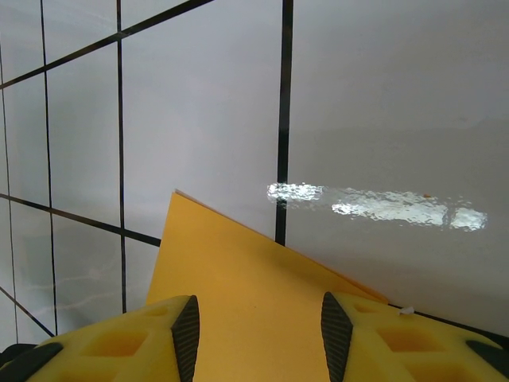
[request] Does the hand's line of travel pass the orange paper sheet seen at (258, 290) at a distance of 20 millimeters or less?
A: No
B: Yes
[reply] B
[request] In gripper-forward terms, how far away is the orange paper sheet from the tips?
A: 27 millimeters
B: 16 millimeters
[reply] B
